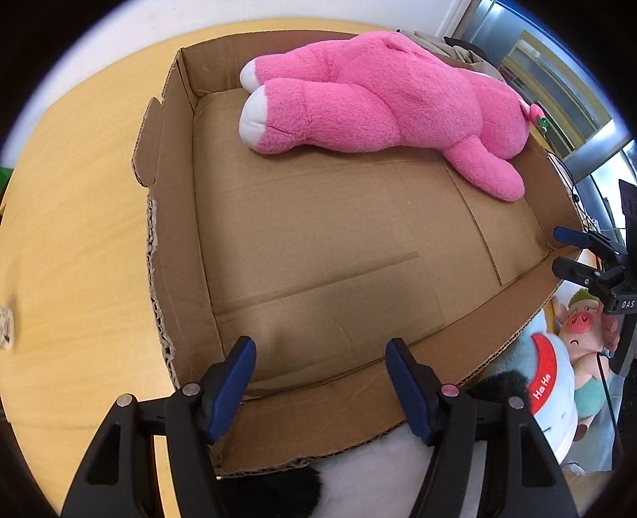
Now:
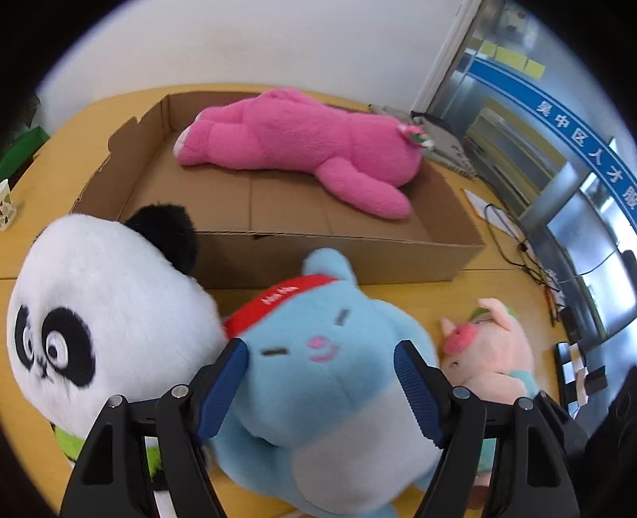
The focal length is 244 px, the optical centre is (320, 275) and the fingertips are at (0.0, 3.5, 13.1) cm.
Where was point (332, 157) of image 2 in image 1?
[467, 136]
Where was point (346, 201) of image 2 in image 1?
[482, 189]
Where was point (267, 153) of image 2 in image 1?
[404, 134]
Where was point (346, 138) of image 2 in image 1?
[480, 113]
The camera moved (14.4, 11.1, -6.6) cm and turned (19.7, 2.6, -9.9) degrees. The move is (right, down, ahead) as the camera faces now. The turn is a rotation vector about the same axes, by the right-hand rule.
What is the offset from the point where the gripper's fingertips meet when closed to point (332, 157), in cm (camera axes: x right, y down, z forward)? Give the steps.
In image 1: (467, 136)
Lens distortion: too large to triangulate
Depth by eye ≈ 29.5 cm
Right of the camera ≈ 1.6 cm
Down from the camera ≈ -15.5 cm
Offset = (right, down, depth) − fingertips = (1.6, -15.5, 29.5) − (0.0, 3.5, 13.1) = (1.6, -19.0, 16.4) cm
Between the fingers? no
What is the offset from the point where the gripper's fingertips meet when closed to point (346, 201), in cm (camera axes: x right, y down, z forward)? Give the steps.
In image 1: (482, 189)
Lens distortion: too large to triangulate
Depth by eye ≈ 31.2 cm
Right of the camera ≈ 3.6 cm
Down from the camera ≈ -9.7 cm
Offset = (right, down, depth) − fingertips = (3.6, -9.7, 31.2) − (0.0, 3.5, 13.1) = (3.6, -13.2, 18.1) cm
Between the fingers? no
